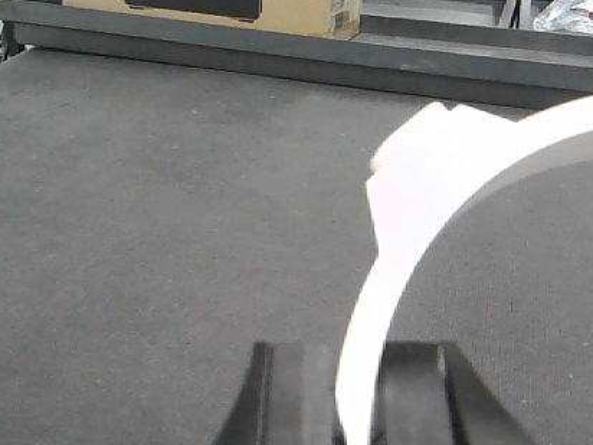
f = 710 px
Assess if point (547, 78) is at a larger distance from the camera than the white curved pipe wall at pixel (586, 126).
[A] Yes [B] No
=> A
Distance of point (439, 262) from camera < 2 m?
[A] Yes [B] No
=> A
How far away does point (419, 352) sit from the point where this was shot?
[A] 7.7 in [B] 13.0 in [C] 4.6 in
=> C
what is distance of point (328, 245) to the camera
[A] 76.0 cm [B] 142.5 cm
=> A
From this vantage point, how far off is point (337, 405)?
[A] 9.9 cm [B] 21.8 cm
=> A
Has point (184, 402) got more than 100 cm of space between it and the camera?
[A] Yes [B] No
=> B
